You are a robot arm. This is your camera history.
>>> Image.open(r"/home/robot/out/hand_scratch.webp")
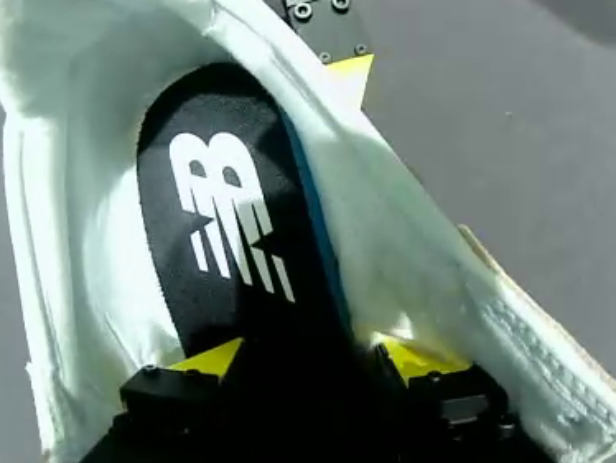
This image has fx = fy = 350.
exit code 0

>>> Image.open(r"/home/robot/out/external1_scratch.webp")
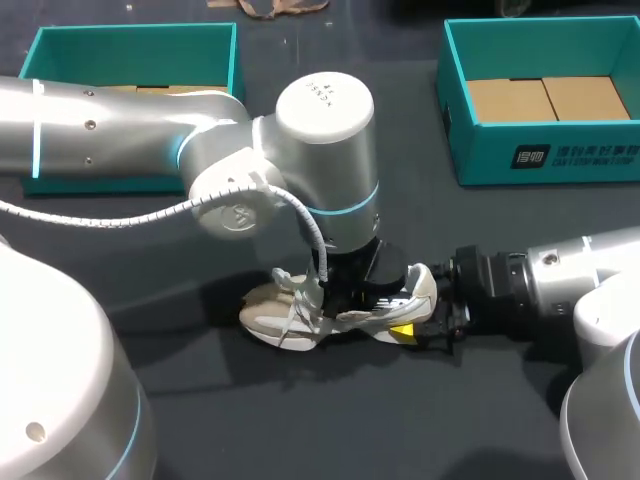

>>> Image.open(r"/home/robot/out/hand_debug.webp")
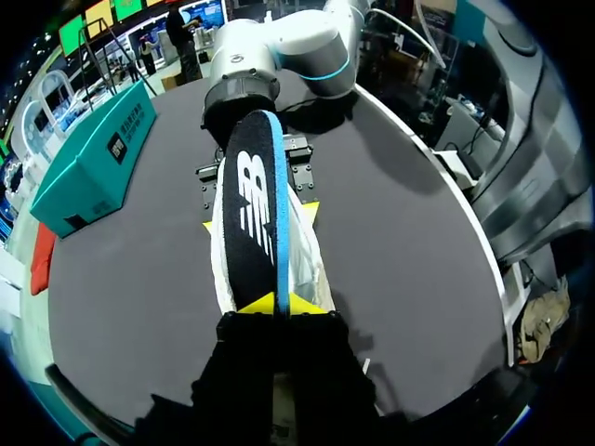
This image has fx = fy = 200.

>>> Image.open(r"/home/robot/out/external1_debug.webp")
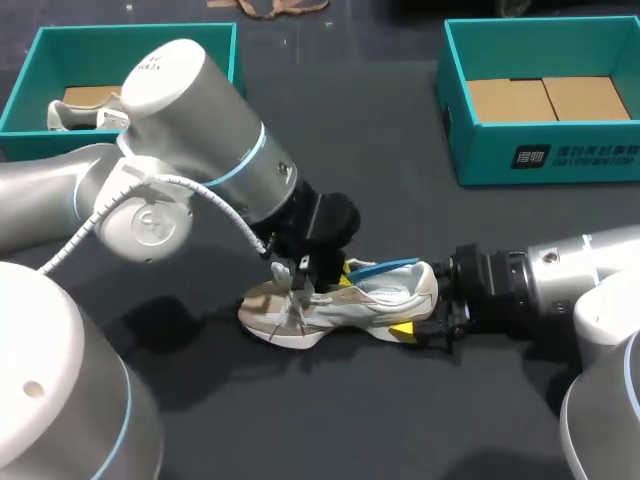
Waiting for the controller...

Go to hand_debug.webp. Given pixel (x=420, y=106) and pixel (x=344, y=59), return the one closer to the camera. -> pixel (x=344, y=59)
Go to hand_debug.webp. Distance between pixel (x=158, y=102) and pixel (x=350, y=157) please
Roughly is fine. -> 71 cm
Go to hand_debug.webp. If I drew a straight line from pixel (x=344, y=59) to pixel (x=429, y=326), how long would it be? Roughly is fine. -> 40 cm
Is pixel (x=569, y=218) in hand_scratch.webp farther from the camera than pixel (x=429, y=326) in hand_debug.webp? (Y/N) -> N
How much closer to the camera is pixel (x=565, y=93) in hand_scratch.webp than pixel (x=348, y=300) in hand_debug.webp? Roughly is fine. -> 5 cm
